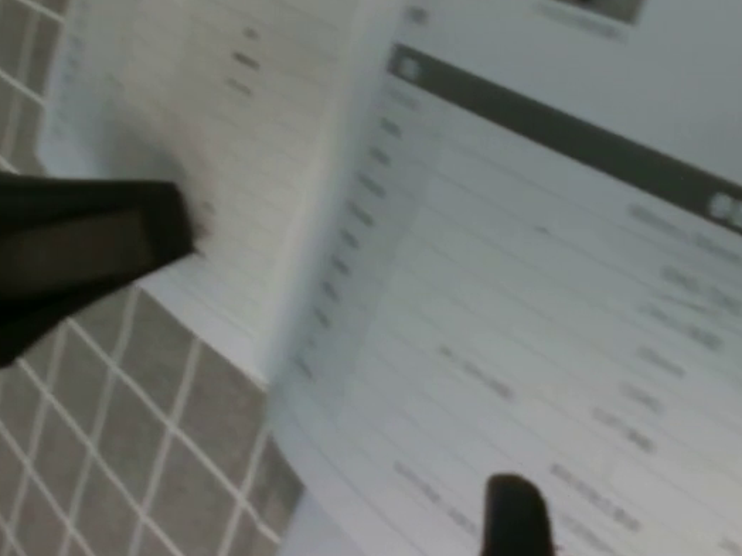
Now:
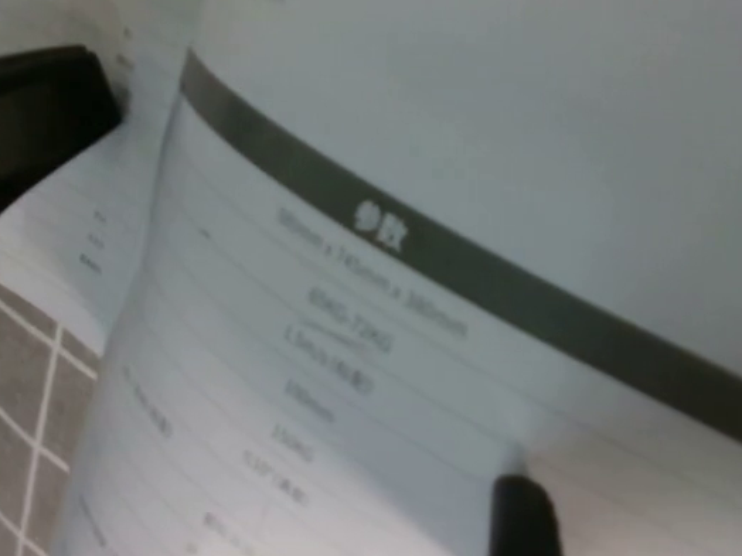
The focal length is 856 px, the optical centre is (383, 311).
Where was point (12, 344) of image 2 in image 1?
[163, 331]
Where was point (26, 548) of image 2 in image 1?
[143, 524]
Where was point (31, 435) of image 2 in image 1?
[168, 417]
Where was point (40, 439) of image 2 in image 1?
[176, 422]
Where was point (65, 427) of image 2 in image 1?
[199, 408]
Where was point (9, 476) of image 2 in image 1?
[139, 454]
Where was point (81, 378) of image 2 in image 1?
[221, 361]
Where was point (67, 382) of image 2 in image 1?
[207, 366]
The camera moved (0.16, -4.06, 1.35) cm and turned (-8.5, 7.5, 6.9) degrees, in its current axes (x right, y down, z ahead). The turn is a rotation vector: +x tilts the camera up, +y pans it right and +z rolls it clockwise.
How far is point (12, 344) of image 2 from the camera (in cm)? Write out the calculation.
In image 1: (163, 331)
Lens distortion: small
With the camera's turn undone = (163, 331) rotated by (8.5, -7.5, -6.9) degrees = (34, 236)
Parallax in y = 236 − 344 = -108 px
Pixels from centre = 236 − 311 = -75 px
Depth = (focal length × move down − pixels from centre × move ahead) ÷ parallax = (856 × (-4.06) − (-75) × 1.35) ÷ (-108) = (-3475.36 − (-101.25)) ÷ (-108) = -3374.11 ÷ (-108) = 31.2 cm
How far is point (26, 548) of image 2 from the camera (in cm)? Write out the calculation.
In image 1: (143, 524)
Lens distortion: small
With the camera's turn undone = (143, 524) rotated by (8.5, -7.5, -6.9) degrees = (46, 434)
Parallax in y = 434 − 548 = -114 px
Pixels from centre = 434 − 311 = 123 px
Depth = (focal length × move down − pixels from centre × move ahead) ÷ parallax = (856 × (-4.06) − 123 × 1.35) ÷ (-114) = (-3475.36 − 166.05) ÷ (-114) = -3641.41 ÷ (-114) = 31.9 cm
